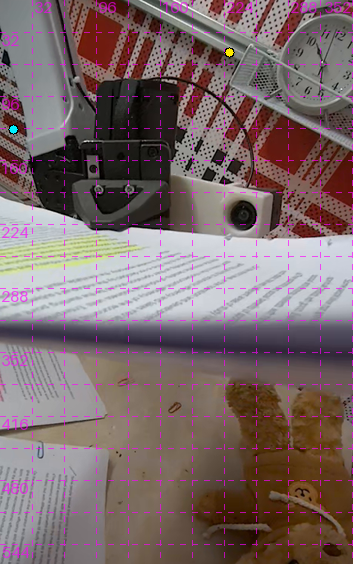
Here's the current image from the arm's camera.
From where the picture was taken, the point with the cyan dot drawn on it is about 86.5 centimeters away.
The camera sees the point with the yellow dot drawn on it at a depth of 65.0 centimeters.
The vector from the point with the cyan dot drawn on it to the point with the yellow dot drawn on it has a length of 44.6 centimeters.
